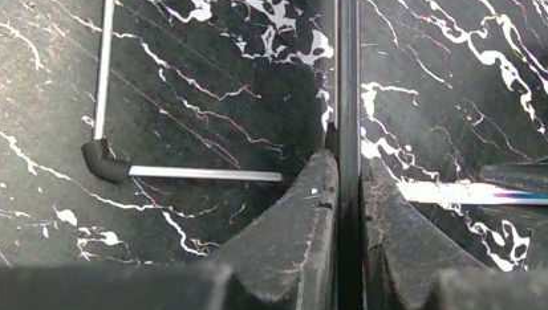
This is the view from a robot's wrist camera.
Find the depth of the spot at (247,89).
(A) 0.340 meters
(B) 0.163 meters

A

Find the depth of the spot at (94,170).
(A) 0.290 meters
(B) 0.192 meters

A

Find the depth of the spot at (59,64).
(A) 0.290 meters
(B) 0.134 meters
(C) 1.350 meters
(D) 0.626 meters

A

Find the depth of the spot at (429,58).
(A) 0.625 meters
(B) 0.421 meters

B

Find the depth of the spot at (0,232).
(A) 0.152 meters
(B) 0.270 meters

B

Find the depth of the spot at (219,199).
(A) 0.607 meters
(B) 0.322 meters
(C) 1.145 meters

B

